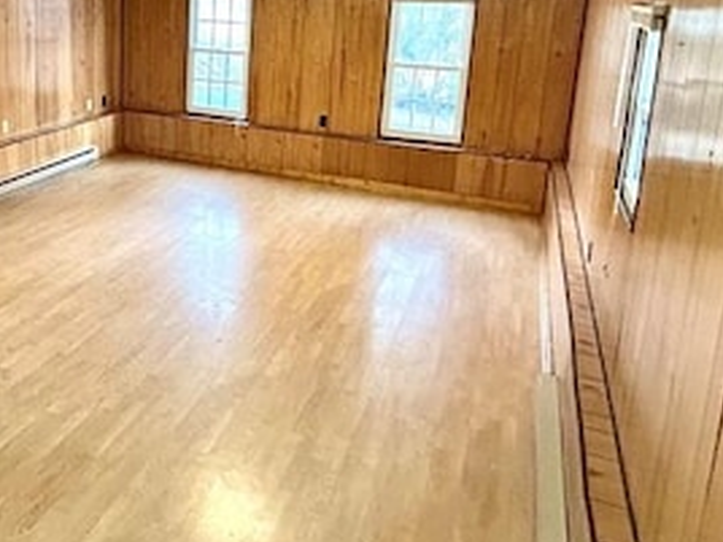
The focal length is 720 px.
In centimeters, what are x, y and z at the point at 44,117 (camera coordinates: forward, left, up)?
(608, 290, 138)

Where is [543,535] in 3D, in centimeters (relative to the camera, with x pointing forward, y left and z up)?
(286, -54, -83)

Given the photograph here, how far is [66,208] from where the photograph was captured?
5562mm

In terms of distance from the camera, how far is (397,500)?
120 inches

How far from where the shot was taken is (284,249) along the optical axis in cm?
529

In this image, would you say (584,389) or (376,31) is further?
(376,31)

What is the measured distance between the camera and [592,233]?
13.7ft

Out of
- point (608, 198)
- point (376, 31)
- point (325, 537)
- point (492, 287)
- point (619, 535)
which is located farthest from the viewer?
point (376, 31)

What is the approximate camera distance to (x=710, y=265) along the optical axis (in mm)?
1823

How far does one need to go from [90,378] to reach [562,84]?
4529 millimetres

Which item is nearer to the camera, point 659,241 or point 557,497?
point 659,241

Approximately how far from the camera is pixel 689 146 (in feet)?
7.16

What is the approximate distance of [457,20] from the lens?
20.8ft

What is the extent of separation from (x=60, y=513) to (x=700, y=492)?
6.51 feet

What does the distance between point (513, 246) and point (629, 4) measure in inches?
92.2

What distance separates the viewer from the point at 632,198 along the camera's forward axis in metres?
3.01

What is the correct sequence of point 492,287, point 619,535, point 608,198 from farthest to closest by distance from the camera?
point 492,287 > point 608,198 > point 619,535

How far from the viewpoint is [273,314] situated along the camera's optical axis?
4330mm

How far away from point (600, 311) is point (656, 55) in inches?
43.0

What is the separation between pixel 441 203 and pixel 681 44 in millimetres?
4222

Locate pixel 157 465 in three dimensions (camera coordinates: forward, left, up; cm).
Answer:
(297, 83, -76)

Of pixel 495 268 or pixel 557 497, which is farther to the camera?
pixel 495 268

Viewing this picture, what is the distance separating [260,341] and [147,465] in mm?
1177
